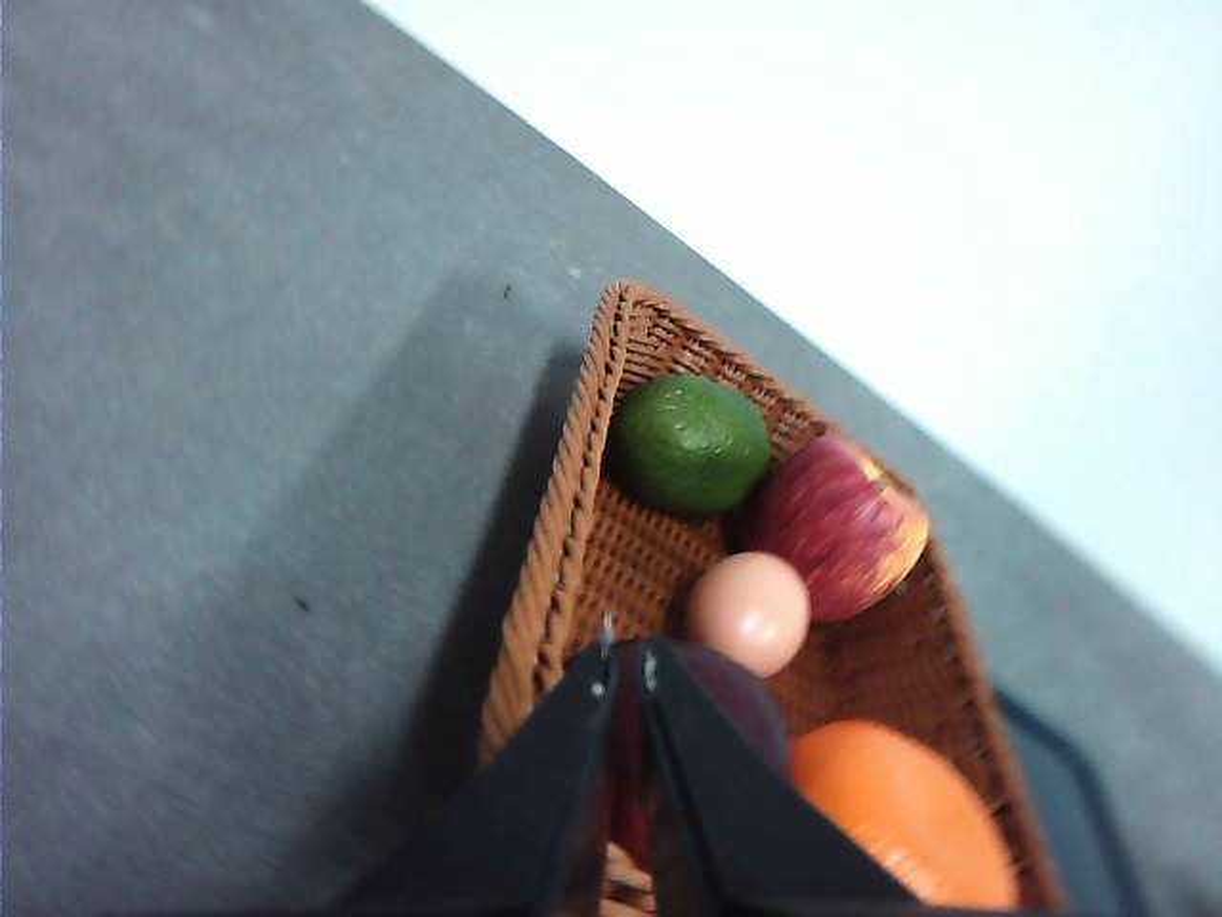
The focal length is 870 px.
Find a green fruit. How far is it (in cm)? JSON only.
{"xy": [690, 438], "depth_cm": 34.0}
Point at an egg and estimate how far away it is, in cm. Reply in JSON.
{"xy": [749, 606], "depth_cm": 30.3}
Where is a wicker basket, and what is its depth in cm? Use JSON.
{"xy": [902, 663], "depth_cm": 35.7}
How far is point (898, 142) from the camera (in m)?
0.67
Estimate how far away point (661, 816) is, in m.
0.10
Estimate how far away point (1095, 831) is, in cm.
44.7
